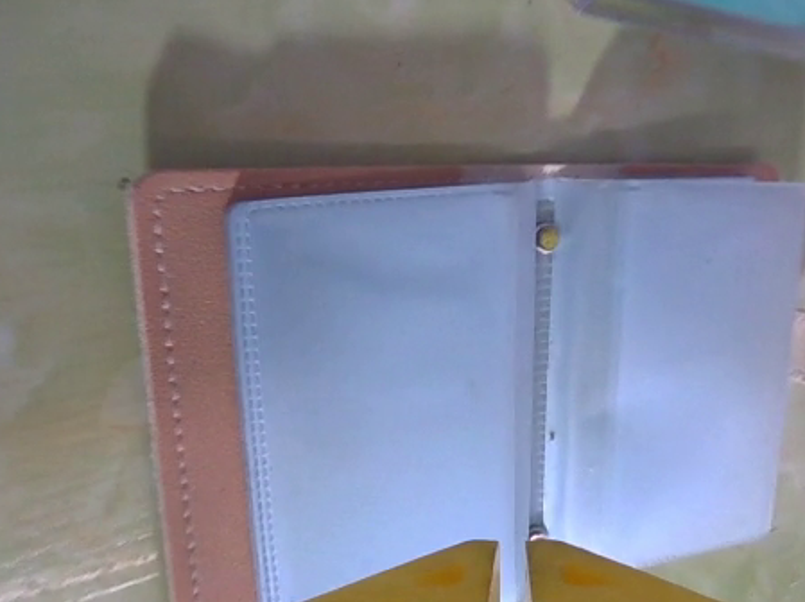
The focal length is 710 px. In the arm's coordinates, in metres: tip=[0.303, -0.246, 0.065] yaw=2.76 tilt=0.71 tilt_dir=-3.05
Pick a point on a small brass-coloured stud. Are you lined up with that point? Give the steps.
Small brass-coloured stud: pixel (547, 237)
Where the gripper would land if lowered vertically: (374, 435)
Error right in the image ≈ 0.039 m
Error up in the image ≈ 0.034 m
Image right, in the arm's axes = (cos(yaw), sin(yaw)) = (cos(2.76), sin(2.76)) = (-0.928, 0.372)
Image up, in the arm's axes = (-sin(yaw), cos(yaw)) = (-0.372, -0.928)
Move = error right × image right + error up × image up = 0.039 × (-0.928, 0.372) + 0.034 × (-0.372, -0.928) = (-0.049, -0.017) m
New position = tip + move = (0.303, -0.246) + (-0.049, -0.017) = (0.254, -0.263) m
Length of the move = √((-0.049)² + (-0.017)²) = 0.052 m
Lined up (within 0.02 m)? 0.052 ≥ 0.02, so no
